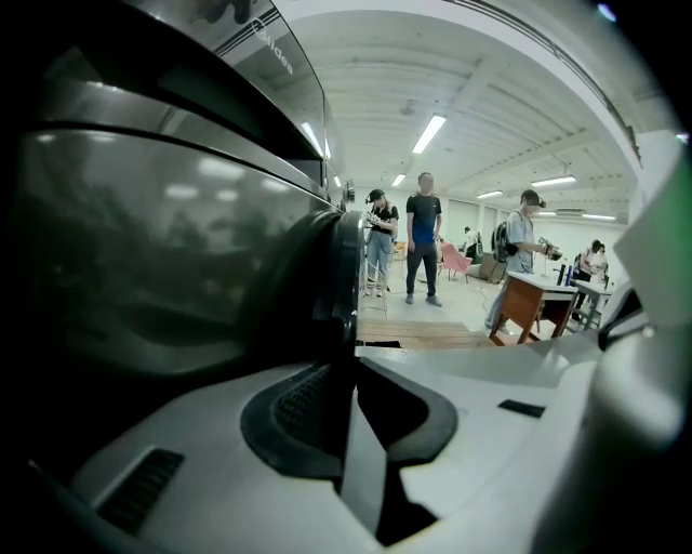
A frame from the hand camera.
Q1. For the log: distance between the spot at pixel x=438, y=305 and the spot at pixel x=410, y=232?
A. 12cm
B. 26cm
C. 119cm
D. 55cm
A1. C. 119cm

Q2. For the log: distance between the spot at pixel x=439, y=303 and the spot at pixel x=449, y=208?
A. 438cm
B. 662cm
A2. A. 438cm

Q3. For the log: distance between the spot at pixel x=370, y=344 and the spot at pixel x=442, y=284?
A. 498cm
B. 301cm
C. 182cm
A3. B. 301cm

Q4. Is it the case that the spot at pixel x=410, y=232 lies farther from the camera than the spot at pixel x=370, y=344?
A. No
B. Yes
A4. B. Yes

Q5. What depth would a depth sensor at the camera report for the spot at pixel x=449, y=208?
A. 225cm
B. 487cm
C. 331cm
D. 716cm
A5. B. 487cm

